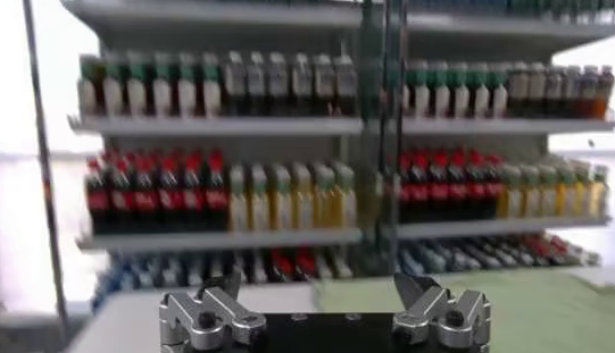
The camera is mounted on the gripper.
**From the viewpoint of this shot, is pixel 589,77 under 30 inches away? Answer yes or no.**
No.

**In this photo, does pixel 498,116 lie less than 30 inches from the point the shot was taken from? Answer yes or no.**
No.

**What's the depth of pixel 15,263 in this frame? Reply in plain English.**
60.7 inches, roughly.

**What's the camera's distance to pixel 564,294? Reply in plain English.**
It's roughly 21.7 inches from the lens.

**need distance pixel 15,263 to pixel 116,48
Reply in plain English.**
Just about 45.0 inches.

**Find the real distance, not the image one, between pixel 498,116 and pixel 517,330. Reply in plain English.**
About 25.9 inches.

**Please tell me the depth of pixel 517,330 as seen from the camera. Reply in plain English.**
Approximately 18.1 inches.

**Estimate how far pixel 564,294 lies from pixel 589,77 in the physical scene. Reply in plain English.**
That's roughly 28.8 inches.

